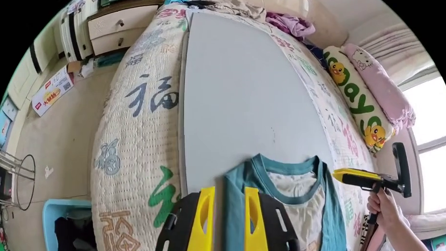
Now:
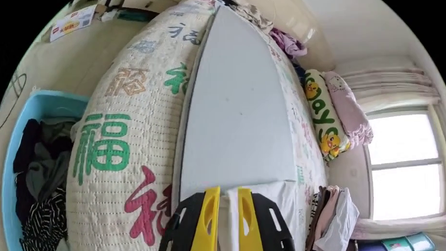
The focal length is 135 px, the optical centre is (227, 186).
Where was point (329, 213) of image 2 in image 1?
[379, 240]
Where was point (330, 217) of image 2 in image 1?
[380, 245]
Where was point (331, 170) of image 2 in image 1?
[378, 160]
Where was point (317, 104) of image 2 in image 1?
[350, 90]
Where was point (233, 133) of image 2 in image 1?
hidden
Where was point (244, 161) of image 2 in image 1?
out of view
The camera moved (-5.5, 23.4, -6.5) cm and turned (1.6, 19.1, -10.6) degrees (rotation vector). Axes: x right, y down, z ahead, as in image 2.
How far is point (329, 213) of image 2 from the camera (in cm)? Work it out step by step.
In image 1: (379, 240)
Lens distortion: too large to triangulate
Estimated depth ≈ 62.9 cm
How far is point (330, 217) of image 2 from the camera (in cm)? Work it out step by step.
In image 1: (380, 245)
Lens distortion: too large to triangulate
Estimated depth ≈ 61.6 cm
